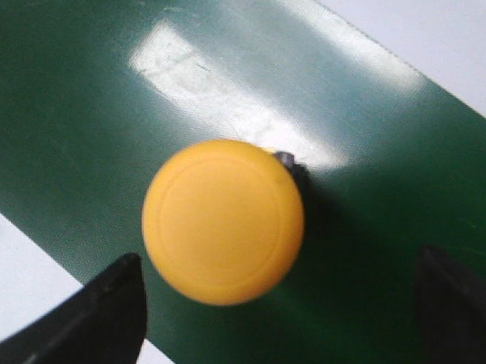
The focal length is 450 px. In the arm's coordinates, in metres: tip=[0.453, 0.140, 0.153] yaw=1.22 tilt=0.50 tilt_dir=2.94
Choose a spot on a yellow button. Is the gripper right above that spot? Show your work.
Yellow button: pixel (223, 221)
Where the gripper would land: (288, 285)
Gap right in the image ≈ -0.013 m
Gap up in the image ≈ 0.016 m
Image right, in the arm's axes = (cos(yaw), sin(yaw)) = (cos(1.22), sin(1.22)) = (0.344, 0.939)
Image up, in the arm's axes = (-sin(yaw), cos(yaw)) = (-0.939, 0.344)
Move = gap right * image right + gap up * image up = -0.013 * (0.344, 0.939) + 0.016 * (-0.939, 0.344) = (-0.019, -0.007) m
Goal = tip + move = (0.453, 0.140) + (-0.019, -0.007) = (0.434, 0.133) m
Distance to move = sqrt((-0.019)^2 + (-0.007)^2) = 0.02025 m
Lined up (within 0.02 m)? 0.02025 >= 0.02, so no
